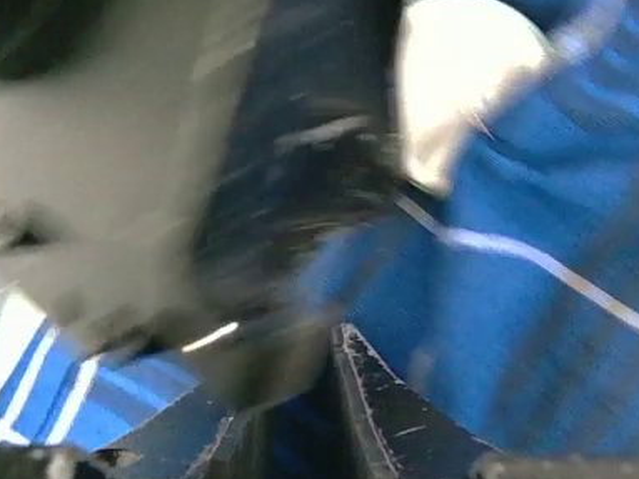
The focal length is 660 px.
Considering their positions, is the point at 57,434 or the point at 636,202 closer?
the point at 636,202

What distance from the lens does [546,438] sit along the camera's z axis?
0.452ft

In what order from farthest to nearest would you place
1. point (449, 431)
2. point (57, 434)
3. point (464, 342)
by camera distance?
1. point (57, 434)
2. point (464, 342)
3. point (449, 431)

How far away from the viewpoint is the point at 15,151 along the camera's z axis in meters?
0.064

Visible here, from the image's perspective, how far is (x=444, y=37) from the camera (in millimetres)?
146

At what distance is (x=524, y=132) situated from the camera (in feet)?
0.455

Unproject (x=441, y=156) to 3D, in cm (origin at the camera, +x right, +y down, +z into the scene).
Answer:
(2.7, -1.8, 14.5)

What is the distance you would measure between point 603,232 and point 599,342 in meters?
0.024

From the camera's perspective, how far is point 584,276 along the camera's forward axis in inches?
5.55

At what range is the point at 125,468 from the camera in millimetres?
70

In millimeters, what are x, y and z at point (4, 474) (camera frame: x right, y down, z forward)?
(-16, 12, 33)

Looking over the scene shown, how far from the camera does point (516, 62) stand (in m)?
0.141

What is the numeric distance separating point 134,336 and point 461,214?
91 millimetres

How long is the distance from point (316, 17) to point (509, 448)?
0.110m

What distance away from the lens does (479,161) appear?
0.462 feet

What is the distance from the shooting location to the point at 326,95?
64mm

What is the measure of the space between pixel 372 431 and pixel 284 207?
0.035m

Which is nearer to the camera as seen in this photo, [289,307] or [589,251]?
[289,307]

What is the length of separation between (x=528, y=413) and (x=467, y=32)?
0.084 metres

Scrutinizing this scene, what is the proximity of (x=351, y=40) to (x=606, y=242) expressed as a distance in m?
0.101

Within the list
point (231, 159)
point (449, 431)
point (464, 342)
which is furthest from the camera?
point (464, 342)

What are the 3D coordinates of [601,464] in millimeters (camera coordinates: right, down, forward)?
(15, 12, 34)

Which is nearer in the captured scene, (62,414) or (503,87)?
(503,87)
